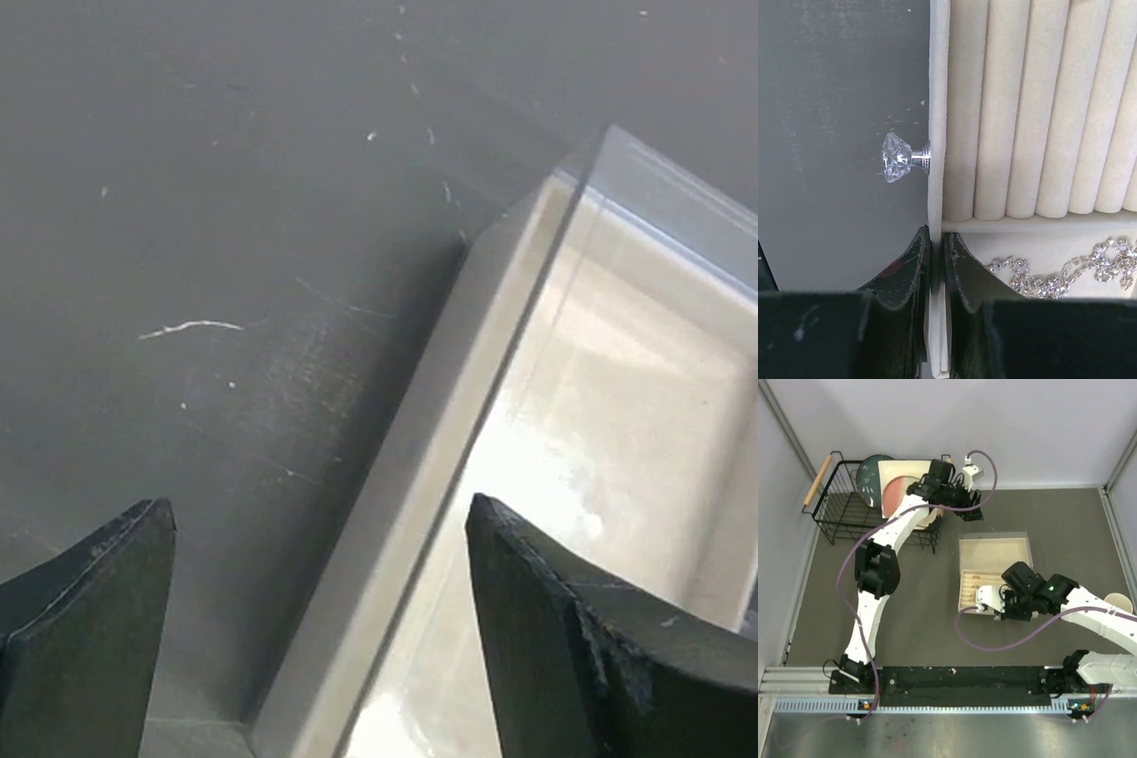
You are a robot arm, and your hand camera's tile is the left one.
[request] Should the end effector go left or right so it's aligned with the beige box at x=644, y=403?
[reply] Hmm, right.
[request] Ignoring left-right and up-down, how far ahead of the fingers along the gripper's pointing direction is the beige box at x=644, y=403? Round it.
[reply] 11 cm from the fingertips.
